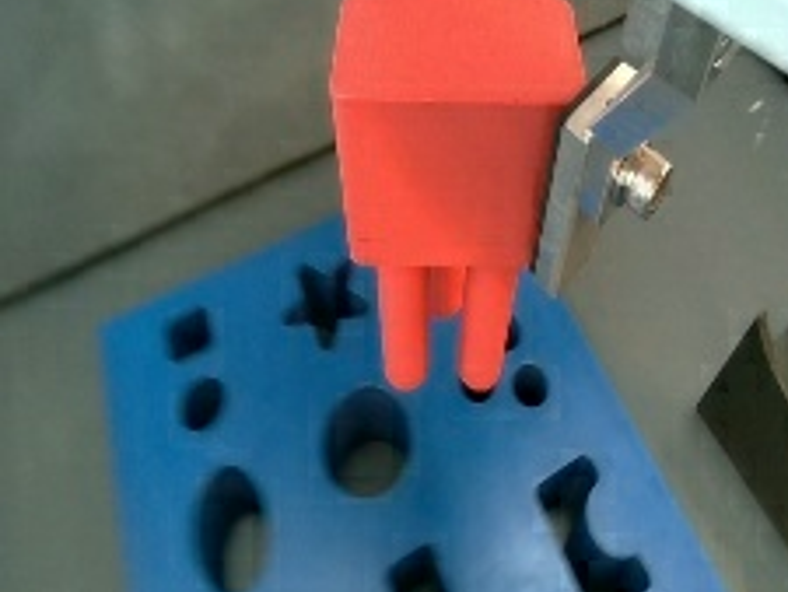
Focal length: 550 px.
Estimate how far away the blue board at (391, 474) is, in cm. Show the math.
True span ≈ 24.9 cm
Edge pixels: (117, 474), (656, 474)
Span in the image = 656 − 117 = 539 px
Distance = focal length × true span / span in the image = 550 × 24.9 / 539 = 25.4 cm
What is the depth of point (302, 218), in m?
0.38
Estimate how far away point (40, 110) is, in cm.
33.7
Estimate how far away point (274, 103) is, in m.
0.39
